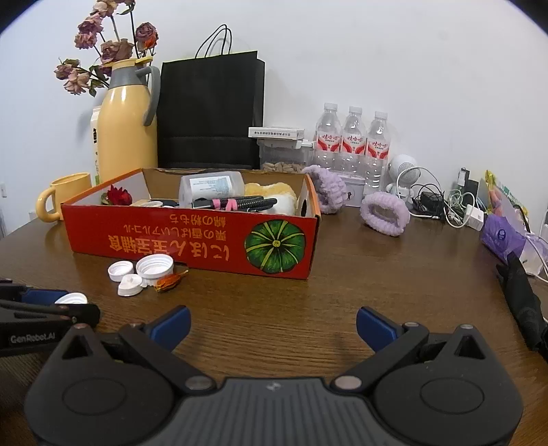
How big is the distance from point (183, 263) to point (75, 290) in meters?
0.13

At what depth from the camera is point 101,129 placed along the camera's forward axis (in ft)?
1.27

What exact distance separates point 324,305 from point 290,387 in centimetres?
18.3

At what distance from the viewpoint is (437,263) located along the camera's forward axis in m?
0.32

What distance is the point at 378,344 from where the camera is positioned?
0.350ft

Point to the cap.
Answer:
(71, 298)

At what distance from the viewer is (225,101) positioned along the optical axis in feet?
1.59

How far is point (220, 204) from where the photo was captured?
0.842 feet

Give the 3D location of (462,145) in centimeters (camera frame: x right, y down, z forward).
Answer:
(52.9, -28.7, 53.2)

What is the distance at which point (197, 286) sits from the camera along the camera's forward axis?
243 millimetres

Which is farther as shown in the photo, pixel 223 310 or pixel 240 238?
pixel 240 238

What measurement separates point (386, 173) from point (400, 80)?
260mm

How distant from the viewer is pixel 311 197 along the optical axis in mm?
303

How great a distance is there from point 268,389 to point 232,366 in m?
0.12

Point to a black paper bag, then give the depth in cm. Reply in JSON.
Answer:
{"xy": [209, 109], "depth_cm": 50.0}

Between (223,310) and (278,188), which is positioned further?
(278,188)

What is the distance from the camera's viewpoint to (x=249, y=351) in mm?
178

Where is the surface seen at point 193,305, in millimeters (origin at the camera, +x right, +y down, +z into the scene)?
(-73, 52, 218)

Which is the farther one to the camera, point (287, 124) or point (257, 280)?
point (287, 124)
